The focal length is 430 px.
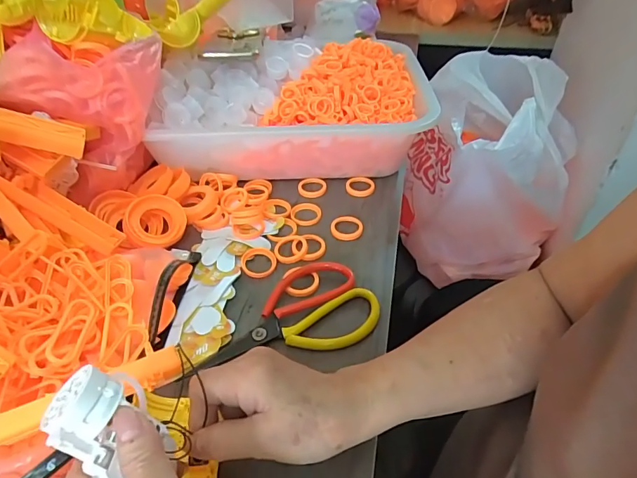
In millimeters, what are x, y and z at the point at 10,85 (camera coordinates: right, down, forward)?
(-282, -140, 385)

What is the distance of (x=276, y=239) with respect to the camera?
1.504 ft

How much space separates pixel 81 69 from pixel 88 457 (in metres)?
0.350

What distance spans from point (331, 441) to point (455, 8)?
0.994 m

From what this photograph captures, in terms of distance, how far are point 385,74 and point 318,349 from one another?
1.203 ft

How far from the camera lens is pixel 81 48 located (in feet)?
1.330

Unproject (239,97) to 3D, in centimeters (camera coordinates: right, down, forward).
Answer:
(-9.5, -17.0, 51.1)

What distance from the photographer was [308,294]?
39.9 cm

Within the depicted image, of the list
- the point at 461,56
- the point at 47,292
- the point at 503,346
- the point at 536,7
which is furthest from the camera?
the point at 536,7

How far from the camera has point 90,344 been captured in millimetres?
324

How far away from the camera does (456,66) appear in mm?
629

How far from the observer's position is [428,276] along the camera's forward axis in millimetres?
748

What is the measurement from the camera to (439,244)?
69.7cm

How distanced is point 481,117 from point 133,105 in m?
0.473

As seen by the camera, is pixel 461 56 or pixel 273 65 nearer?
pixel 273 65

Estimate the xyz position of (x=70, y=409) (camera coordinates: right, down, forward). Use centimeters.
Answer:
(-12.0, 8.3, 20.5)

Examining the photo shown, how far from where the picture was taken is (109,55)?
0.422 metres

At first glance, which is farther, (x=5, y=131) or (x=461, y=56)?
(x=461, y=56)

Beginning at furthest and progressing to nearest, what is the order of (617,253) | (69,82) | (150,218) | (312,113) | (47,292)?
(312,113)
(150,218)
(69,82)
(47,292)
(617,253)

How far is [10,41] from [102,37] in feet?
0.304

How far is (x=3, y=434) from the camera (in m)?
0.242

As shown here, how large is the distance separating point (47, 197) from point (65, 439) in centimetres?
26.6

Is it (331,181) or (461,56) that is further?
(461,56)
